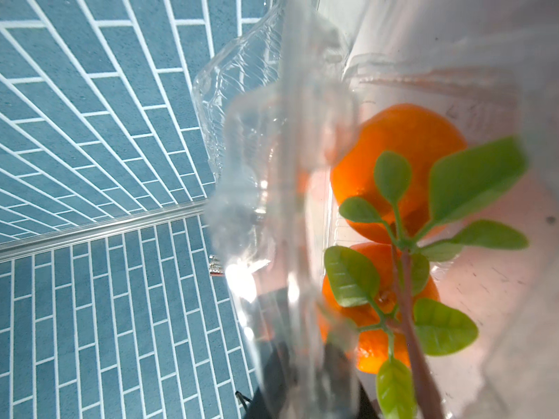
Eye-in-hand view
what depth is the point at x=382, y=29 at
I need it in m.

About 0.149 m.

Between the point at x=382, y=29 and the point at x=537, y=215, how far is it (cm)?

I'd say 13.3 cm.

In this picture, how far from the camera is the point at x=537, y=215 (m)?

0.087 m or so.

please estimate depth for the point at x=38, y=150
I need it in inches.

It's roughly 17.1 in from the lens.

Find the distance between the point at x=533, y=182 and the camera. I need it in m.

0.087 m or so.

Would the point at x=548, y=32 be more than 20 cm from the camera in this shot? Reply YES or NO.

NO.

